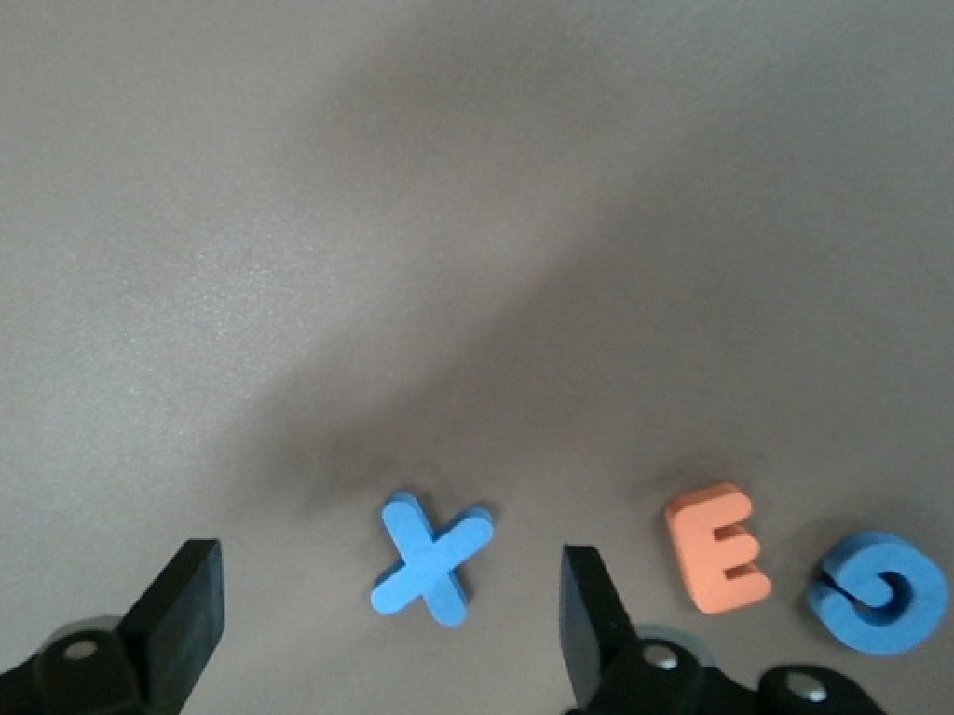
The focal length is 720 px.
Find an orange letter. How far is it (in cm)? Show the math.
Pixel: (718, 552)
Opposite edges: (703, 491), (732, 608)
Size in the image = √((732 - 703)² + (608 - 491)²) = 121 px
Physical size ≈ 3.3 cm
Distance from the camera = focal length × physical size / size in the image = 720 × 3.3 / 121 = 19.6 cm
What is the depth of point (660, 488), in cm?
19.4
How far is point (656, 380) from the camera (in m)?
0.190
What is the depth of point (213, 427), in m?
0.191
